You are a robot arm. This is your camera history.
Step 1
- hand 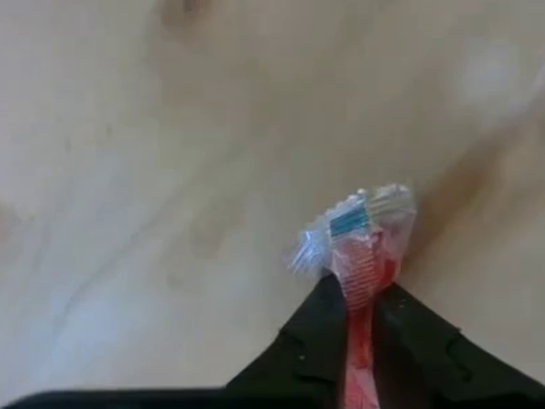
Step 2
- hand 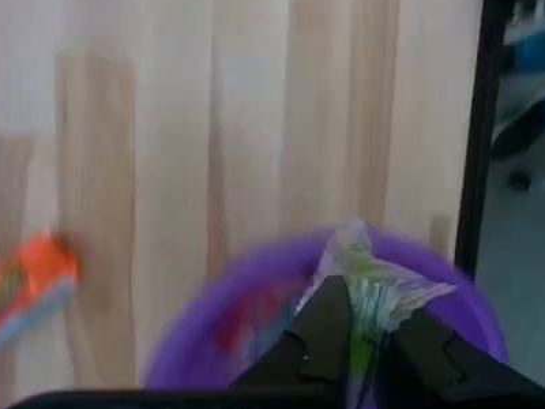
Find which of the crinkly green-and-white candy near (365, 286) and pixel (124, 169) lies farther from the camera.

Pixel (124, 169).

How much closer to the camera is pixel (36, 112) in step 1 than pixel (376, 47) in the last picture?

7.9in.

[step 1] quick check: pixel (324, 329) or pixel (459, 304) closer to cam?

Pixel (324, 329).

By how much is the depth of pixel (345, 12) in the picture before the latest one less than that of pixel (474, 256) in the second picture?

10.2in.

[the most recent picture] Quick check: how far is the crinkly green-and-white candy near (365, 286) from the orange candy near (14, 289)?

9.4in.

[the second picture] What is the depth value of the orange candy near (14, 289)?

10.4in.

